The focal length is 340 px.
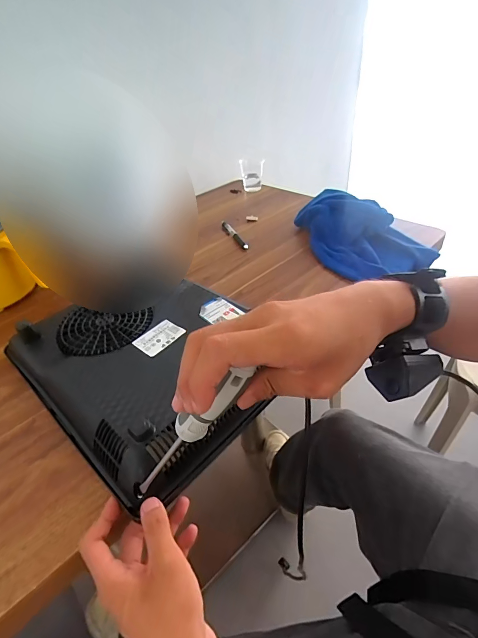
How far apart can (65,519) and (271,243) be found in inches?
22.03

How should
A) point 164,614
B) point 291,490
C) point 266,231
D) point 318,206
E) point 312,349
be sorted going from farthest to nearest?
point 291,490
point 266,231
point 318,206
point 164,614
point 312,349

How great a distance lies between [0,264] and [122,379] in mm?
356

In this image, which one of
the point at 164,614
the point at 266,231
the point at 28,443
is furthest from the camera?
the point at 266,231

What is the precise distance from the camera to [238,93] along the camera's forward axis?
715 millimetres

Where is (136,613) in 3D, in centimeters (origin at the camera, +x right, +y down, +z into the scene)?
(-7.1, 20.5, 23.8)

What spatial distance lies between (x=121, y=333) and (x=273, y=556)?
2.622 ft

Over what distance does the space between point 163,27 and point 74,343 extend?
608 mm

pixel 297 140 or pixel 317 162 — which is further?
pixel 317 162

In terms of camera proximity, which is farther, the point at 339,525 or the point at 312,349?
the point at 339,525

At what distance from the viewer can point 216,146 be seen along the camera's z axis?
0.91m

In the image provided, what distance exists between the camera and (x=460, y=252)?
3.972ft

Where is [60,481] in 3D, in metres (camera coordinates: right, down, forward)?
(-0.180, 0.163, 0.345)

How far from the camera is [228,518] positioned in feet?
3.13

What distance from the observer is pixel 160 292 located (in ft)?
2.86

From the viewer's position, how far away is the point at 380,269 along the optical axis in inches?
22.17

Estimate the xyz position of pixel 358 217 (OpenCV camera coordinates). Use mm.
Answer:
(226, -192, 646)

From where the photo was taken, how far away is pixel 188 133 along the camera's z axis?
0.89 meters

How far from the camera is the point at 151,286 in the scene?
2.835 ft

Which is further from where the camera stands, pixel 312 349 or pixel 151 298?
pixel 151 298

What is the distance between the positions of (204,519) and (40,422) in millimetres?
703

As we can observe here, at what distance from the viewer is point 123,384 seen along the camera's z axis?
0.37 meters

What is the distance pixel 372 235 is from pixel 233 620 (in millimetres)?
937
